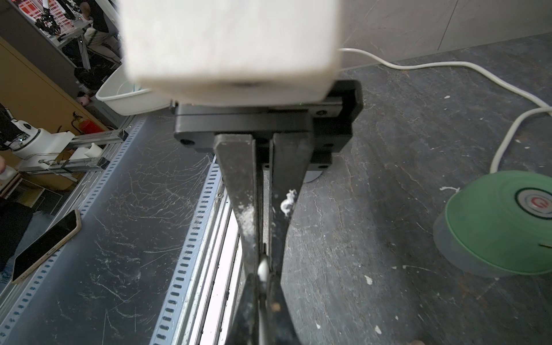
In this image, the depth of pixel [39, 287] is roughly 43.0 centimeters.
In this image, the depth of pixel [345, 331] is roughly 24.8 centimeters.
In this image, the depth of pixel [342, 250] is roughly 29.7 centimeters.
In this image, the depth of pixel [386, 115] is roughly 40.8 centimeters.
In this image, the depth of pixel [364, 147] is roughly 38.3 centimeters.
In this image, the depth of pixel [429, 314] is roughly 23.5 centimeters.
